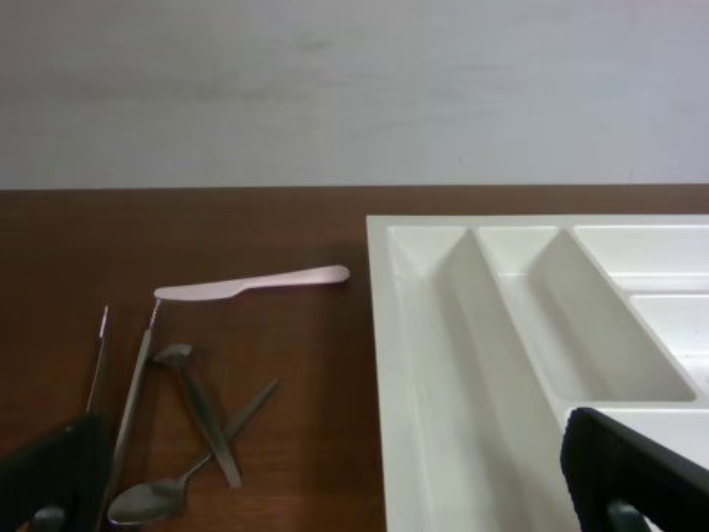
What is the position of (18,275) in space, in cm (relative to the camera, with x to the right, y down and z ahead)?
(-32.6, 0.9, 45.2)

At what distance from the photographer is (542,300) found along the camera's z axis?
1.382 feet

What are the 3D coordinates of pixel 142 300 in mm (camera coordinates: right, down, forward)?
(-187, 31, 416)

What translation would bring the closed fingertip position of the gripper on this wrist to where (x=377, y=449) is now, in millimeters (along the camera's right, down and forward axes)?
(17, 77, 195)

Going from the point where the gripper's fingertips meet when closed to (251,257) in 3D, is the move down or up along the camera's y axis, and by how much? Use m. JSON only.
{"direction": "up", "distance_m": 0.042}

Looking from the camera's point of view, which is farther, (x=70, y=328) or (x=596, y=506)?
(x=70, y=328)

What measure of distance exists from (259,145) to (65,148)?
0.829 ft

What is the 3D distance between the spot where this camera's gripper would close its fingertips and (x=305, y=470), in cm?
20.2

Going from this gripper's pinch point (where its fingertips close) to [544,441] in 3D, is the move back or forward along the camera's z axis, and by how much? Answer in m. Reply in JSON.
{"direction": "forward", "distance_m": 0.167}

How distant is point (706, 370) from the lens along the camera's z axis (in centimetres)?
34.6

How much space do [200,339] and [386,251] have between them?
0.166 m

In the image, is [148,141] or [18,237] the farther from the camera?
[148,141]

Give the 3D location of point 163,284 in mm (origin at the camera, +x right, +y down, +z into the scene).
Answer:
(-177, 17, 439)

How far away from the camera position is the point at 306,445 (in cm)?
29.2

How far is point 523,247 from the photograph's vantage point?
1.435ft

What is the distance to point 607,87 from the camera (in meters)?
0.574

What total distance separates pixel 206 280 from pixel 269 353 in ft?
0.407

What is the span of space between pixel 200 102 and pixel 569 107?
0.448 metres

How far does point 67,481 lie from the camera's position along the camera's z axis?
0.080 m

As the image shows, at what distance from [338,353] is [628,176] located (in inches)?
19.45

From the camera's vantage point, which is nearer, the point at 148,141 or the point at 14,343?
the point at 14,343

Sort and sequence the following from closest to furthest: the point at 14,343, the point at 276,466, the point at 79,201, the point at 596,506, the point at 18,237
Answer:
the point at 596,506 → the point at 276,466 → the point at 14,343 → the point at 18,237 → the point at 79,201

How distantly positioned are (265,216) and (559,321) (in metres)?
0.331

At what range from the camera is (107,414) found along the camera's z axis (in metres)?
0.309

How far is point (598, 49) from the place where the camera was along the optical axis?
0.552 meters

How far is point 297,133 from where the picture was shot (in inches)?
23.57

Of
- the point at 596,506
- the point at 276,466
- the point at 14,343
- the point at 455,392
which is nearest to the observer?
the point at 596,506
